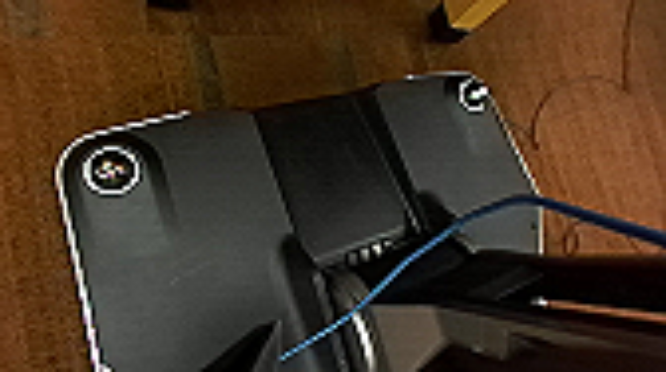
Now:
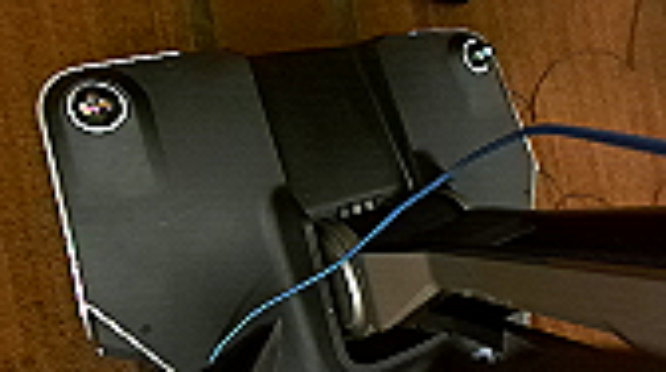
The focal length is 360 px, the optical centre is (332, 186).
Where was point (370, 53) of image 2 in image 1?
[369, 100]
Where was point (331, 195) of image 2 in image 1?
[338, 242]
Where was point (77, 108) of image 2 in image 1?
[93, 172]
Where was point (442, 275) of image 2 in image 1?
[451, 330]
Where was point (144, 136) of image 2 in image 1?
[156, 196]
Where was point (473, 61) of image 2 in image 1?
[469, 101]
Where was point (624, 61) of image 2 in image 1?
[620, 85]
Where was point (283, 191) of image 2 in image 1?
[291, 241]
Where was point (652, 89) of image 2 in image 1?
[651, 109]
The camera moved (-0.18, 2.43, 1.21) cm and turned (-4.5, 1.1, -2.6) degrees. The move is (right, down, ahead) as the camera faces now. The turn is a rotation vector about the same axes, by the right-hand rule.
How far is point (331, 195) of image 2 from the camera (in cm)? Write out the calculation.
Same point in image 1: (338, 242)
Lens distortion: small
With the camera's turn undone = (338, 242) rotated by (4.5, -1.1, 2.6) degrees = (329, 213)
Shift in y = 213 - 195 = 18 px
Pixels from centre = 213 - 186 = 27 px
Depth = (focal length * move down - pixels from centre * move ahead) / shift = (360 * 2.43 - 27 * 1.21) / 18 = (874.8 - 32.67) / 18 = 842.13 / 18 = 46.8 cm
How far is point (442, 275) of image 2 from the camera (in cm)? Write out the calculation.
Same point in image 1: (451, 330)
Lens distortion: small
With the camera's turn undone = (451, 330) rotated by (4.5, -1.1, 2.6) degrees = (434, 302)
Shift in y = 302 - 275 = 27 px
Pixels from centre = 302 - 186 = 116 px
Depth = (focal length * move down - pixels from centre * move ahead) / shift = (360 * 2.43 - 116 * 1.21) / 27 = (874.8 - 140.36) / 27 = 734.44 / 27 = 27.2 cm
